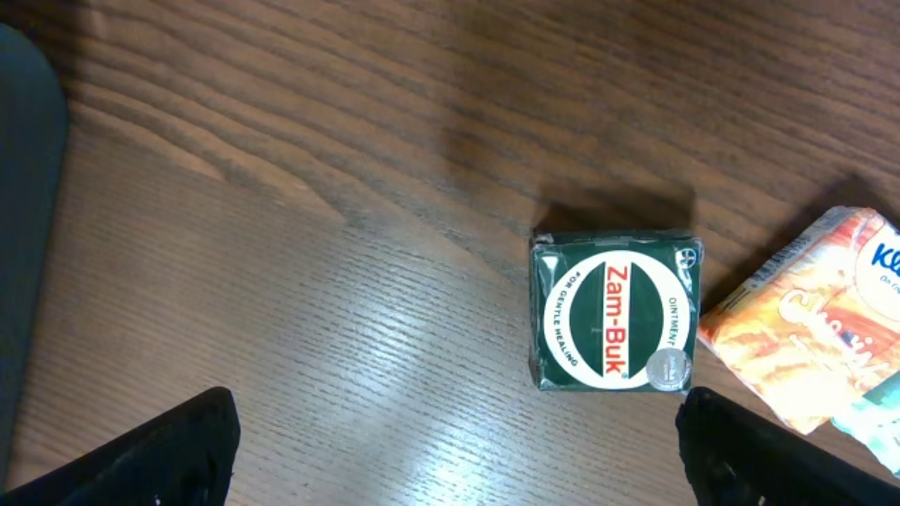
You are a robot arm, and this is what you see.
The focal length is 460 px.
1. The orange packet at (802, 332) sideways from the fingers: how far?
12.9 cm to the right.
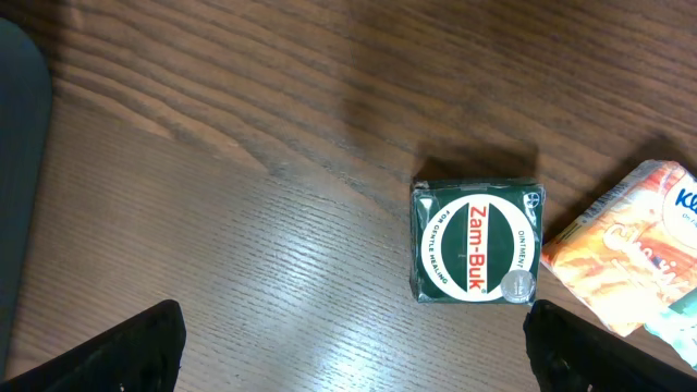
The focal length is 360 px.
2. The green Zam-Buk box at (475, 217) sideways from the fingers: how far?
6.1 cm to the right.
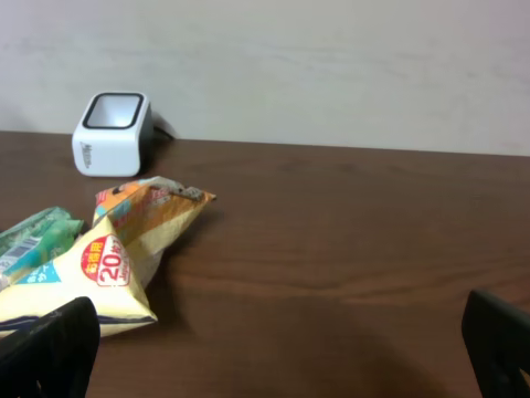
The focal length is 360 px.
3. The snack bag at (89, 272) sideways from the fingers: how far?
11.9 cm to the left.
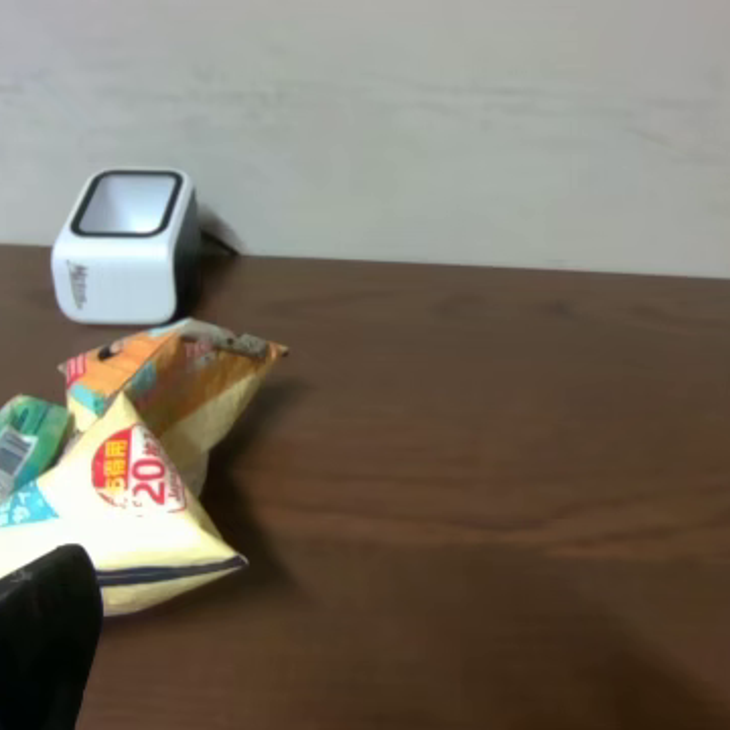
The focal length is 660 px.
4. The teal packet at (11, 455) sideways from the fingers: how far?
18.6 cm to the left.
